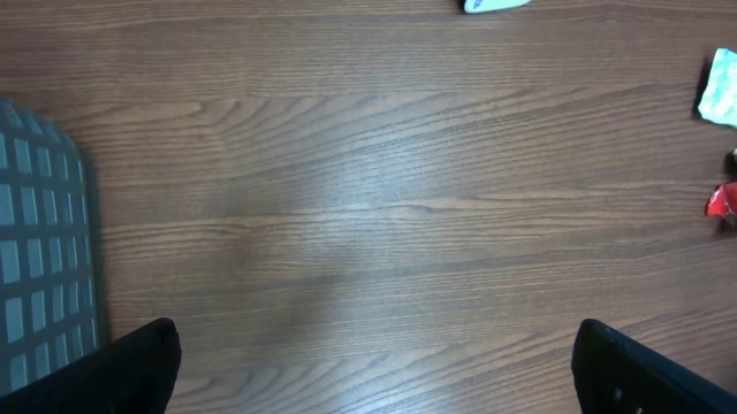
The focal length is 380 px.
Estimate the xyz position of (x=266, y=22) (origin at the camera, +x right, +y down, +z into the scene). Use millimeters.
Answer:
(-111, -199, 398)

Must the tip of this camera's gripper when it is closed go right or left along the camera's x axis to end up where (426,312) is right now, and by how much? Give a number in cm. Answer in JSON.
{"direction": "right", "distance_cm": 6.3}

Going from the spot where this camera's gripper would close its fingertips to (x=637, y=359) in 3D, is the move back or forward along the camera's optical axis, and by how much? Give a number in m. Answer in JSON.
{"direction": "back", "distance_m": 0.026}

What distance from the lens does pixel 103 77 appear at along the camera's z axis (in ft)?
1.229

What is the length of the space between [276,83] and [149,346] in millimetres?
359

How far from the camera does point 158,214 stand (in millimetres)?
378

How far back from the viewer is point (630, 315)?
445mm

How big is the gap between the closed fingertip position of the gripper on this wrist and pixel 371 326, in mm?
323

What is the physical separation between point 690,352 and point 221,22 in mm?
668

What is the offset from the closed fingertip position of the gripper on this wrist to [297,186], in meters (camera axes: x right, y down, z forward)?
(-0.076, -0.056, 0.302)

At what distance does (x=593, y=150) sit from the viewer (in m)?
0.445

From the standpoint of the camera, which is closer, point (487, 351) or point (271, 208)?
point (271, 208)

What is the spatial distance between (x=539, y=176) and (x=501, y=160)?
0.050 m

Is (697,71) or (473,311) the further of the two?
(697,71)

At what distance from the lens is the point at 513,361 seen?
42.4cm

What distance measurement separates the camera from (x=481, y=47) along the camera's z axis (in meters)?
0.430

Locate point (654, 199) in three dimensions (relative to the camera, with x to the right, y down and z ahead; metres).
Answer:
(0.349, -0.011, 0.455)

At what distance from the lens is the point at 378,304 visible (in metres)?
0.406

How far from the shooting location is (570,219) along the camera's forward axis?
17.26 inches

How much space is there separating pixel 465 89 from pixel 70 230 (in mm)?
405

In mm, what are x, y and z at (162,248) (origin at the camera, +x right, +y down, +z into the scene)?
(-211, 41, 378)

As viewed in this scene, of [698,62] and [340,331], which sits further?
[698,62]

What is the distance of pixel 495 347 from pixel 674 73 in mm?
408

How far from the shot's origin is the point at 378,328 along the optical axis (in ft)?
1.328

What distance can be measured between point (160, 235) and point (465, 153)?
33.6 centimetres
